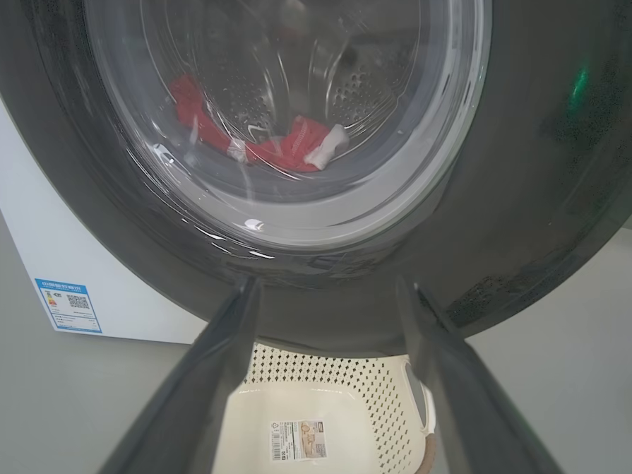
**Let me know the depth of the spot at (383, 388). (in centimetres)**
49.8 centimetres.

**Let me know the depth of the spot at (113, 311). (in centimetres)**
50.3 centimetres.

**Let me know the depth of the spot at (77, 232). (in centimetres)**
40.9 centimetres.

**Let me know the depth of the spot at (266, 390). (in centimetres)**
53.0 centimetres.

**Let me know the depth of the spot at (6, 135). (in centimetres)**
33.1 centimetres.

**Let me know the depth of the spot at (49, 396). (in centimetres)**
48.0 centimetres.

